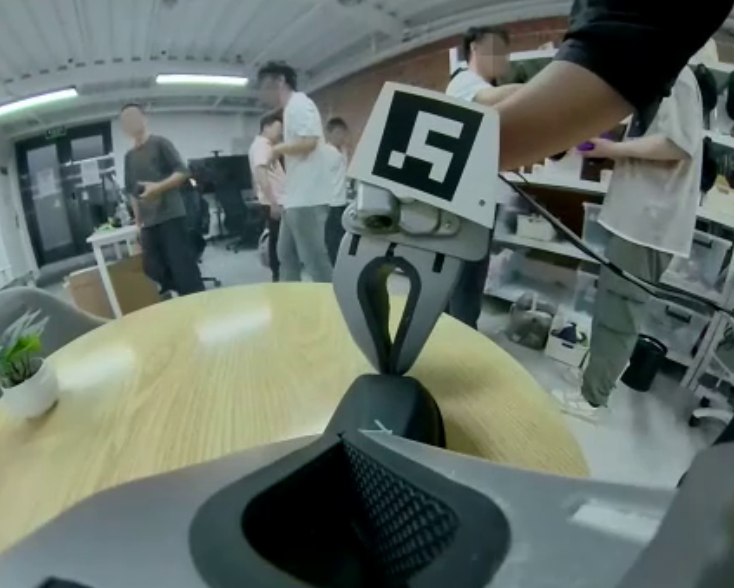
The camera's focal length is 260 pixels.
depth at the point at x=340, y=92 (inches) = 141.4
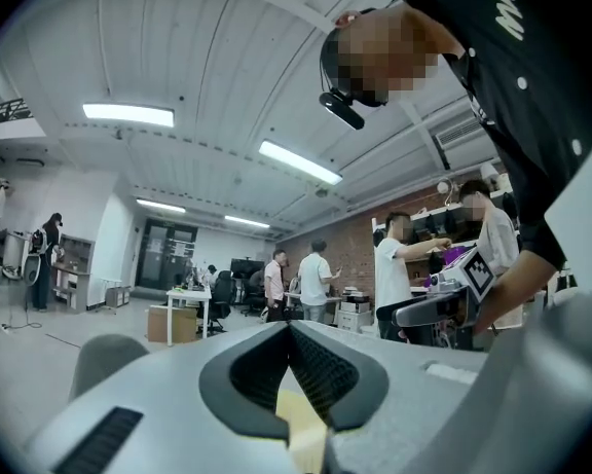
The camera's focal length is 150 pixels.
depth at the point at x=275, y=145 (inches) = 68.3
